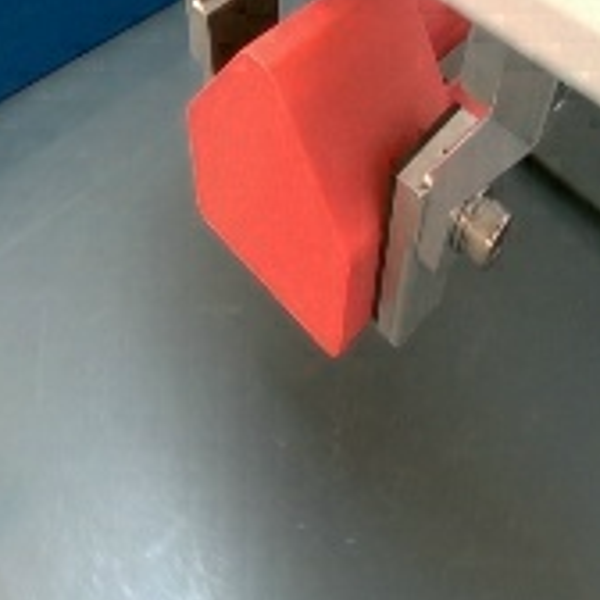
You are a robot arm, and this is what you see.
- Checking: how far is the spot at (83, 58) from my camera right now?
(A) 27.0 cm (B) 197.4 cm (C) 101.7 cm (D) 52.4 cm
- A
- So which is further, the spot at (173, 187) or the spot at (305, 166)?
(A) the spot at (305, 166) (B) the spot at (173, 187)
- B
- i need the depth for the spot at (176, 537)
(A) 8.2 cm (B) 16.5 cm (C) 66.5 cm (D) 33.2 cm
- B
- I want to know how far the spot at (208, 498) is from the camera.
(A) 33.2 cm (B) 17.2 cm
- B
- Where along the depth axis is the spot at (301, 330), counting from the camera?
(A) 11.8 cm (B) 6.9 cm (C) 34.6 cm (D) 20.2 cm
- D
